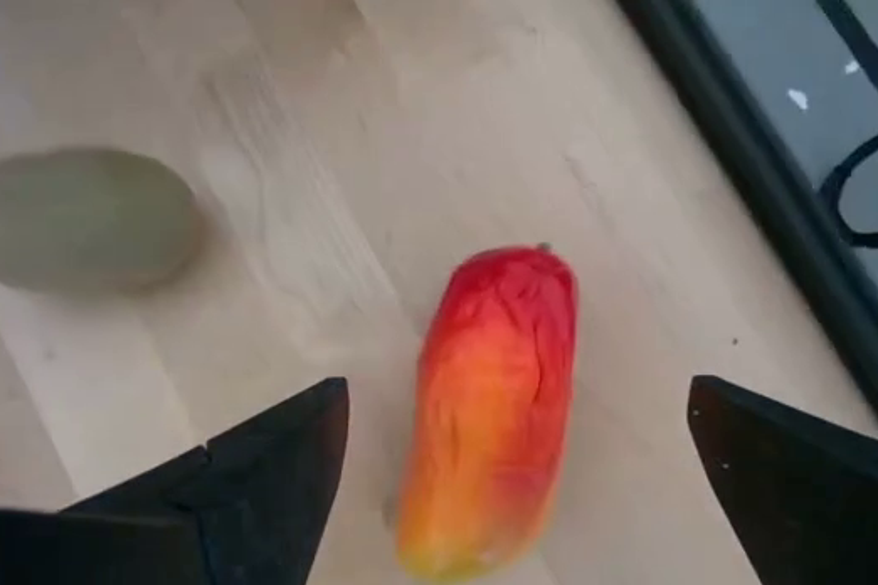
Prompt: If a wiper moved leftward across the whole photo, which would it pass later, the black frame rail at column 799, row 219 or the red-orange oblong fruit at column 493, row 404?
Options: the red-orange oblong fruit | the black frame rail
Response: the red-orange oblong fruit

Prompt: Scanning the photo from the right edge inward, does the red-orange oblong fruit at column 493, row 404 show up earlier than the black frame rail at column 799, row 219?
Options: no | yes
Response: no

